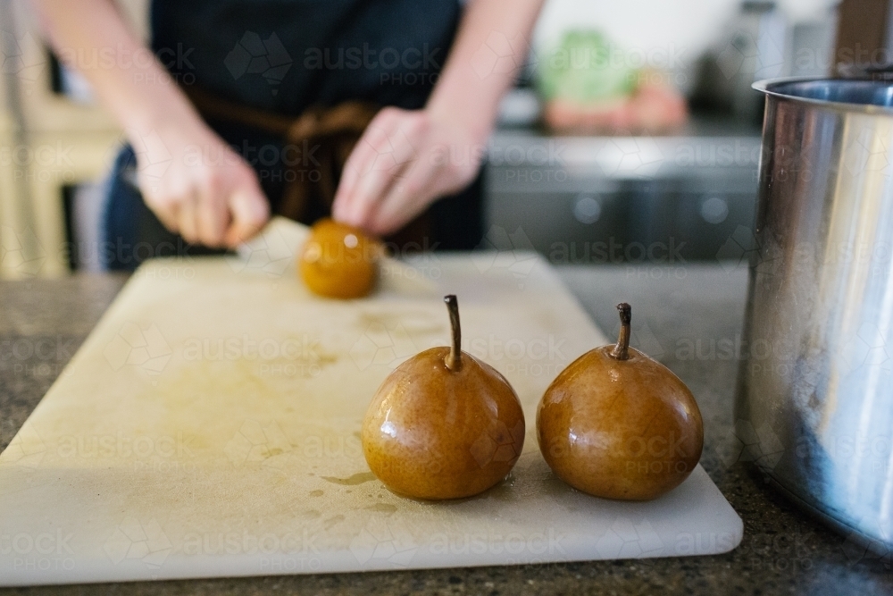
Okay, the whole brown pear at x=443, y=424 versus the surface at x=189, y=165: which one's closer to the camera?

The whole brown pear at x=443, y=424 is nearer.

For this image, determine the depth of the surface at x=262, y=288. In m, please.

About 0.770 m from the camera.

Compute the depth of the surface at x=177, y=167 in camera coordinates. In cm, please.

Roughly 78.6 cm.

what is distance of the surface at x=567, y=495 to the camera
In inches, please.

The surface at x=567, y=495 sits about 21.5 in away.

